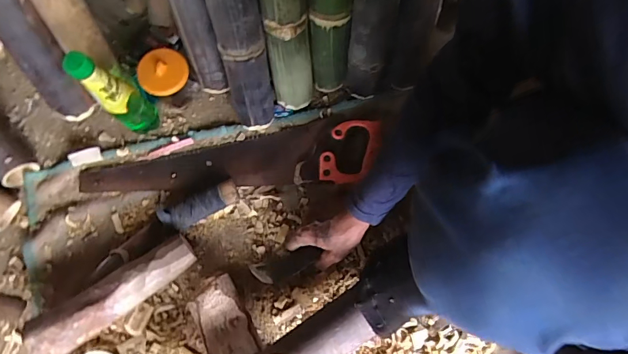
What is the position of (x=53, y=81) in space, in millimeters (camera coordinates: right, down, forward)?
(-399, -147, 619)

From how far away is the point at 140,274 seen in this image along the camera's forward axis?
0.589 meters

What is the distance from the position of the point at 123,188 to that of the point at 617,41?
67.0cm

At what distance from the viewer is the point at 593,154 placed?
0.162 meters

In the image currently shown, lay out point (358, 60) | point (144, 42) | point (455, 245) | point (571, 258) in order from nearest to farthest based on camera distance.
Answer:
point (571, 258), point (455, 245), point (358, 60), point (144, 42)

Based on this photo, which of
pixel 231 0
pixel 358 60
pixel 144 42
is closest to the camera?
pixel 231 0

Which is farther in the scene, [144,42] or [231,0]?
[144,42]

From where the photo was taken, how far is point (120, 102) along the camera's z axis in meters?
0.579

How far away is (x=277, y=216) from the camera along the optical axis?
67.0 centimetres

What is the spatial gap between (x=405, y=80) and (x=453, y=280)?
0.550 metres

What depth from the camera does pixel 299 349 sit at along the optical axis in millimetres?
530

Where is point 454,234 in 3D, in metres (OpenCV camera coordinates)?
(0.063, 0.026, 0.182)

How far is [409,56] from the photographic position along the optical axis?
25.54 inches

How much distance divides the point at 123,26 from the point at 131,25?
0.015 metres

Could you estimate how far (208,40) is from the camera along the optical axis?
0.629 m

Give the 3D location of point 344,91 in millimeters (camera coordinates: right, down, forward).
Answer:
(54, -151, 713)

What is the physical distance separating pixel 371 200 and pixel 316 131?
7.94 inches

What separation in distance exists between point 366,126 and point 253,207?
0.235m

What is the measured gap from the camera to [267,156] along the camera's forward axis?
69.3cm

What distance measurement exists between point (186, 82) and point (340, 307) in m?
0.416

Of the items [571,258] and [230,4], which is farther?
[230,4]

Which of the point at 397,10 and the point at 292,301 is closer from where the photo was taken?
the point at 397,10

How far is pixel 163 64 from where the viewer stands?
2.052ft
